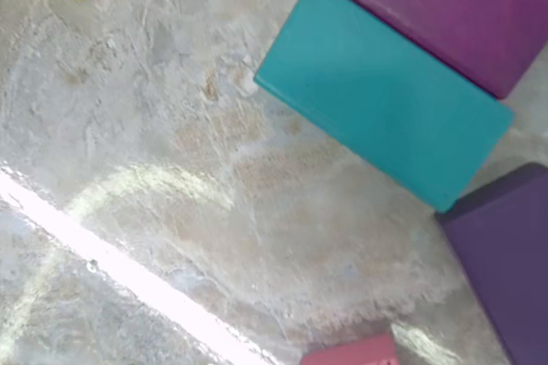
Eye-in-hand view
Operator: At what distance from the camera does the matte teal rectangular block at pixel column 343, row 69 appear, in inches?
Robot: Approximately 5.2 inches
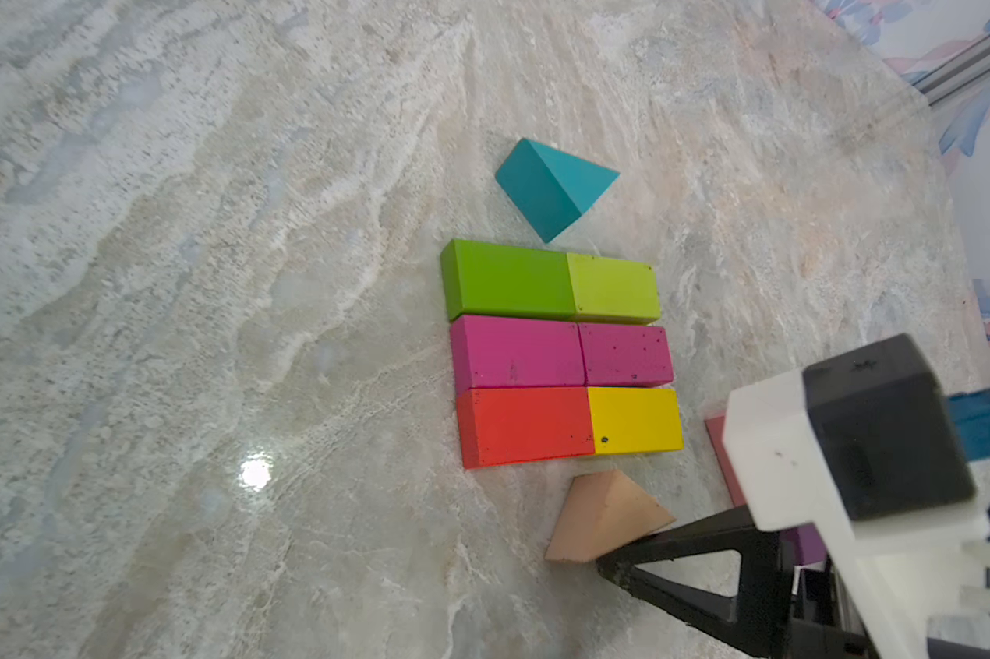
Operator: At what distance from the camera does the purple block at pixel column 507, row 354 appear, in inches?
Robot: Approximately 8.7 inches
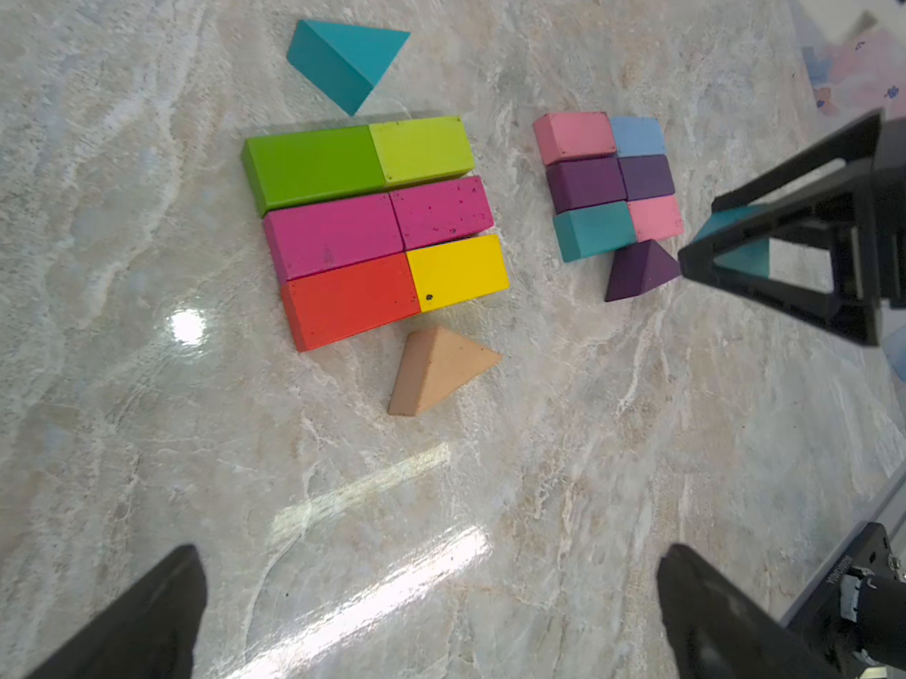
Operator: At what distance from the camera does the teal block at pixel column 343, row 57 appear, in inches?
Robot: Approximately 8.7 inches
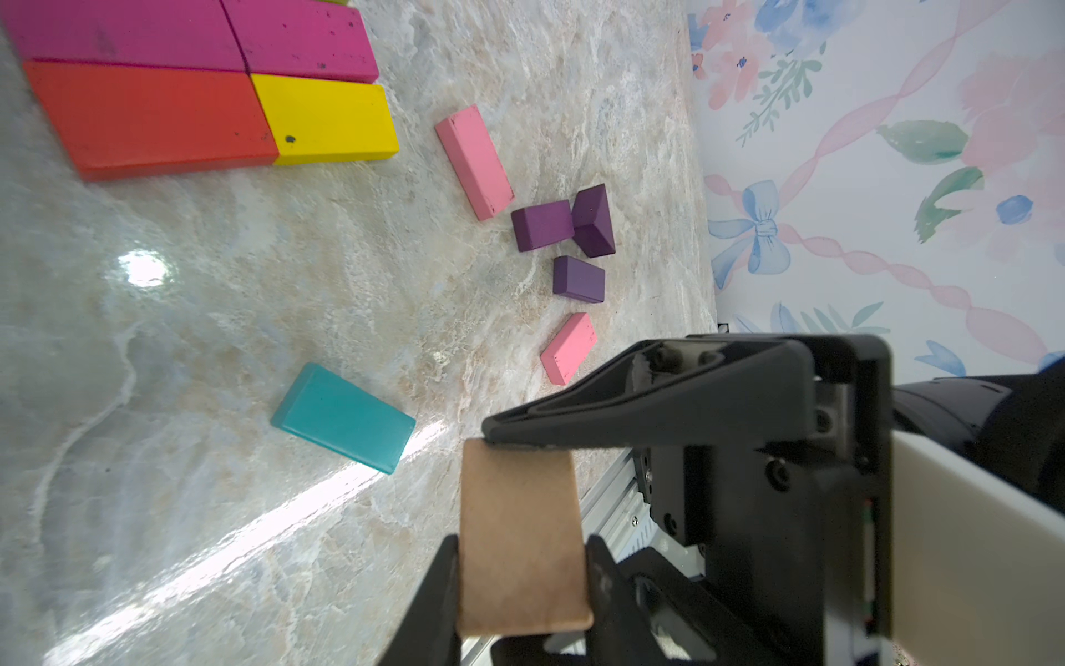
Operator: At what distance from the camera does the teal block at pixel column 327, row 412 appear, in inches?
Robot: Approximately 6.8 inches
